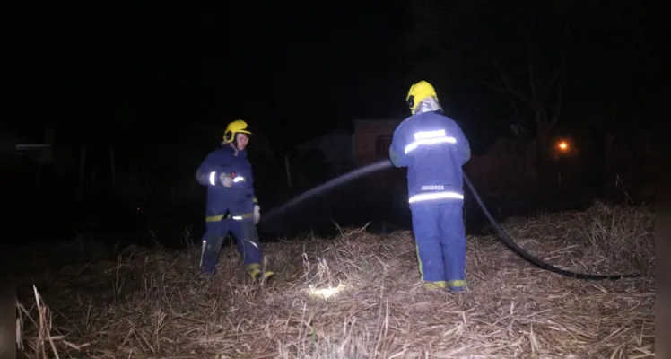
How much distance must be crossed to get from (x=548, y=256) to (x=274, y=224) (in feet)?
24.5

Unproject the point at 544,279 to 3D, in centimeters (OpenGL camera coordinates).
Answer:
(198, -95, -555)

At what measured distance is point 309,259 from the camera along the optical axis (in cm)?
678

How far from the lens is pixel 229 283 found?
577 cm

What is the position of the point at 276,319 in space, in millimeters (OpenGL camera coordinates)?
(-453, -1076, -4523)

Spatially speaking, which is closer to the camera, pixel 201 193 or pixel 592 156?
pixel 201 193

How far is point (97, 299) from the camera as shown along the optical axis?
19.3 ft

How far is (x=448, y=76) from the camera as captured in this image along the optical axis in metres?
22.8

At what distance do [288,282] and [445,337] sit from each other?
2.22 metres

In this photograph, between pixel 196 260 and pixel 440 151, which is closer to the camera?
pixel 440 151

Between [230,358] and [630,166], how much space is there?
2766 centimetres

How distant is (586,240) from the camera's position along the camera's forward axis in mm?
6742

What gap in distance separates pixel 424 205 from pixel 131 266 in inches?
145

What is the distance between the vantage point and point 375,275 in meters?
5.70

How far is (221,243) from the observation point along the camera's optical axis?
256 inches

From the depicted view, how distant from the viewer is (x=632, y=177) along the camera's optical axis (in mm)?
22281

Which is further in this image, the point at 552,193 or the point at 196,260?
the point at 552,193

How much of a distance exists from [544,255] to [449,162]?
6.17 ft

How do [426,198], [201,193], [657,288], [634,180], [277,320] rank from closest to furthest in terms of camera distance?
1. [657,288]
2. [277,320]
3. [426,198]
4. [201,193]
5. [634,180]

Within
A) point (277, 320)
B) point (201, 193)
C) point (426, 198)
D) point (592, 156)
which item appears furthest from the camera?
point (592, 156)

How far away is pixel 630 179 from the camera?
21.5 m

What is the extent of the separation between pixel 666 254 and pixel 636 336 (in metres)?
1.03

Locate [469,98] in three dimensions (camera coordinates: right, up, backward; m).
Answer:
(6.04, 3.66, -26.42)
